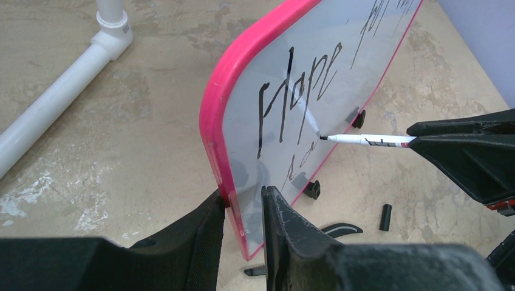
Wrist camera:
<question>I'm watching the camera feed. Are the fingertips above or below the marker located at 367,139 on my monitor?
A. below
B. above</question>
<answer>A</answer>
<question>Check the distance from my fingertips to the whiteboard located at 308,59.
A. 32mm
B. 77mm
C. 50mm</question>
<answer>B</answer>
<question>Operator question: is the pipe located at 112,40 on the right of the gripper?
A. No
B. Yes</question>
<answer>A</answer>
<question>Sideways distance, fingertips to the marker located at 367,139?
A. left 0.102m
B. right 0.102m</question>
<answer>B</answer>
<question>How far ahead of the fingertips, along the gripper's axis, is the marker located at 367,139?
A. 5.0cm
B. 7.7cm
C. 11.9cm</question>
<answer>B</answer>
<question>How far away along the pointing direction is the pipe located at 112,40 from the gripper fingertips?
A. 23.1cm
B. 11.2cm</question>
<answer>A</answer>
